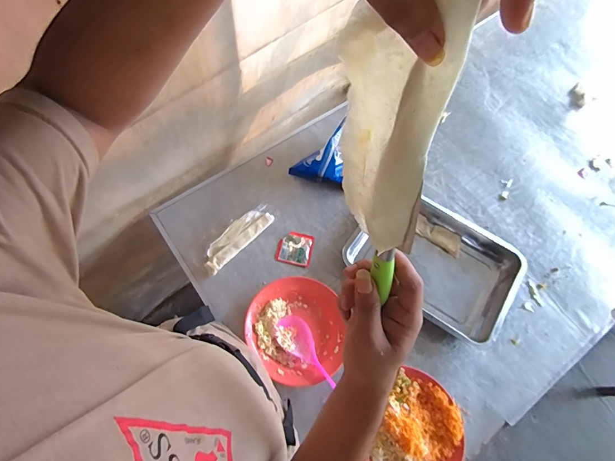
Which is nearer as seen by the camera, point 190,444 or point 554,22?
point 190,444

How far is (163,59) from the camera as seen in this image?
0.241 m

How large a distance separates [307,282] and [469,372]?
1.219ft

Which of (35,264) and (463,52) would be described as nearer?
(463,52)

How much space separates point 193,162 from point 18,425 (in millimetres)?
684

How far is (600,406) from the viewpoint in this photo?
1516 mm

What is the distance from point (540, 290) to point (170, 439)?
84.9cm

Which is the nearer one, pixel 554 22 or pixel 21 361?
pixel 21 361

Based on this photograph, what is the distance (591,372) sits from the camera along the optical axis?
1.529 metres

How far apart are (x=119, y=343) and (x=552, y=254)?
2.985 ft

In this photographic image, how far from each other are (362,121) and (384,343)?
19.4 cm

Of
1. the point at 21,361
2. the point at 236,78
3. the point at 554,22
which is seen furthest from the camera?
the point at 554,22

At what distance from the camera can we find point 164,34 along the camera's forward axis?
22.1 centimetres

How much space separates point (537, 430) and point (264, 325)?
130.7cm

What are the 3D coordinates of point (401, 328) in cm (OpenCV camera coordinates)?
(8.3, 8.9, 32.8)

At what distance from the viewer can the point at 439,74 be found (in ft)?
0.607

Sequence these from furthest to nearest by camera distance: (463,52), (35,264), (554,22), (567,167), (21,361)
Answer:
(554,22) > (567,167) > (35,264) > (21,361) > (463,52)

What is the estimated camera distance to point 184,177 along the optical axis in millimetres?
815

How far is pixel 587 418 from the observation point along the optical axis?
1475 mm

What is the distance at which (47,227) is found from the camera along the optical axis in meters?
0.245

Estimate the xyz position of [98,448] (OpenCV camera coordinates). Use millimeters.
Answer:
(-122, 126, 191)

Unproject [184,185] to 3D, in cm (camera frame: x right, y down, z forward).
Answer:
(-30.8, -11.2, 83.9)

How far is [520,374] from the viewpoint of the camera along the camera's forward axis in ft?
2.458
